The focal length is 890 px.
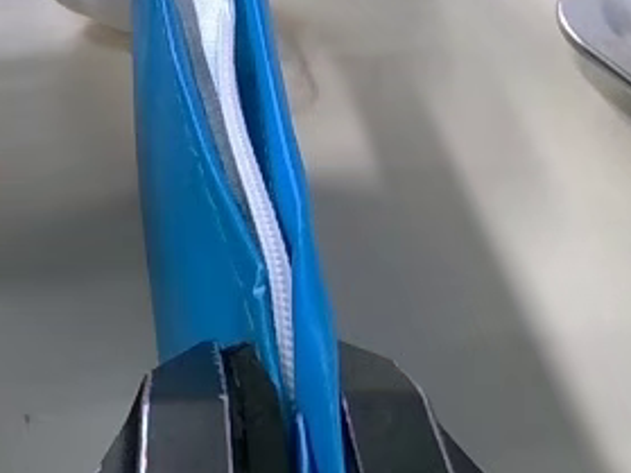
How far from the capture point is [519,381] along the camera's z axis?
0.596ft

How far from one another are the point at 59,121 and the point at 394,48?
0.347ft

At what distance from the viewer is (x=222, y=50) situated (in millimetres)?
118

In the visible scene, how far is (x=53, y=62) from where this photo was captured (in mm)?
282

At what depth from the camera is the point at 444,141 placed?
248 mm

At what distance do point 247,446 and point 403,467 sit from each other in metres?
0.01

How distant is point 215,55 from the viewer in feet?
0.38

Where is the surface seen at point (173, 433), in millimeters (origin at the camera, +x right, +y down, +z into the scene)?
(-11, 16, 70)

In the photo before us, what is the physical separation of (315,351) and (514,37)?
0.24 meters

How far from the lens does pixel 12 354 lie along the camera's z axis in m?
0.18

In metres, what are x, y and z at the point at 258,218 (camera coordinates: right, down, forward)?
(-0.006, -0.002, 0.094)

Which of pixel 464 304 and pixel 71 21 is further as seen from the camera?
pixel 71 21

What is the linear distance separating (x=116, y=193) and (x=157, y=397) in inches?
6.28

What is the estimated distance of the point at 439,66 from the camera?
279 millimetres

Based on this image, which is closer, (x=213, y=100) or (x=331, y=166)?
(x=213, y=100)

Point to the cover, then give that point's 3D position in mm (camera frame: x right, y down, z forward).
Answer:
(197,179), at (-15, -7, 109)

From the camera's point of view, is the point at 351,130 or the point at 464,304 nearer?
the point at 464,304

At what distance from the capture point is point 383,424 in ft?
0.24
